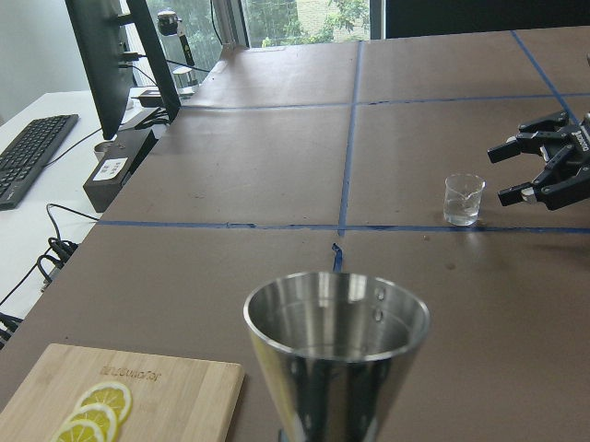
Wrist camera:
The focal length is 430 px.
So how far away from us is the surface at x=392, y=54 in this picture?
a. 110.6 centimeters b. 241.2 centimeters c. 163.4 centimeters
a.
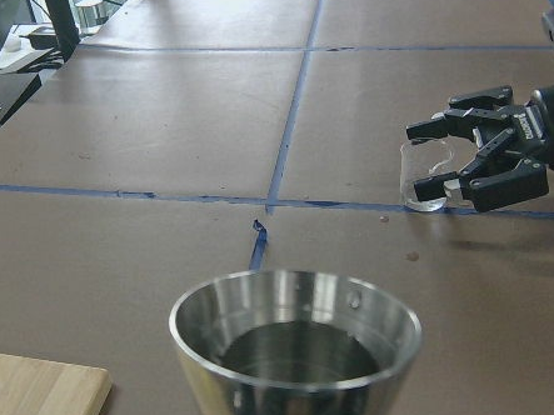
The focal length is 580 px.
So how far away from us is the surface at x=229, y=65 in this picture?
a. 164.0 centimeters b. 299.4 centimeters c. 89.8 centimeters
c.
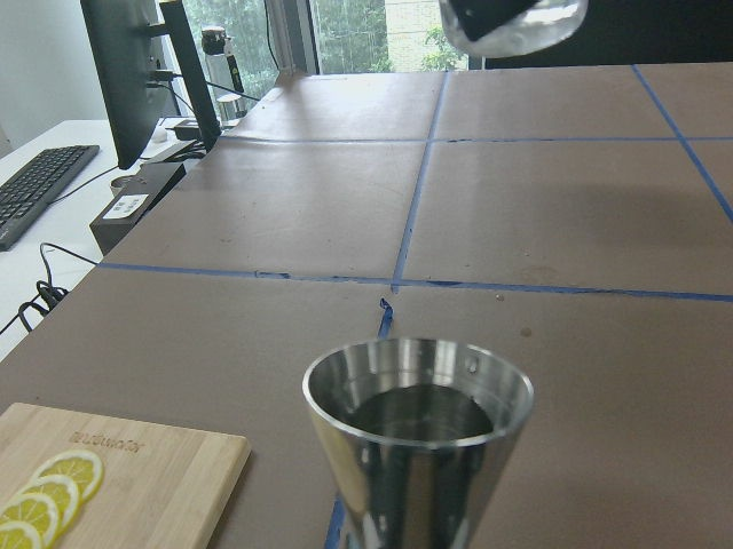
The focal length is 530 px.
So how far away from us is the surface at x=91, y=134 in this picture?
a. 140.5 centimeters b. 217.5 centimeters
a.
